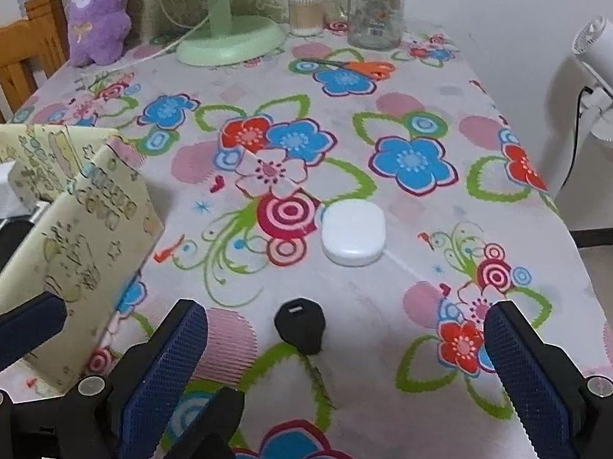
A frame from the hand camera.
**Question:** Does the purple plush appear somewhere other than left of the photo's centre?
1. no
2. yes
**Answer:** 1. no

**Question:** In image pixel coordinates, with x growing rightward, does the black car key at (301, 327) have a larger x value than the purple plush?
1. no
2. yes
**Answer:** 2. yes

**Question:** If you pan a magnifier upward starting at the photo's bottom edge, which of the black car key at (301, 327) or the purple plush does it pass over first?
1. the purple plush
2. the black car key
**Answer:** 2. the black car key

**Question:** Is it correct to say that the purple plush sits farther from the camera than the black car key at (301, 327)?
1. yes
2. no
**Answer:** 1. yes

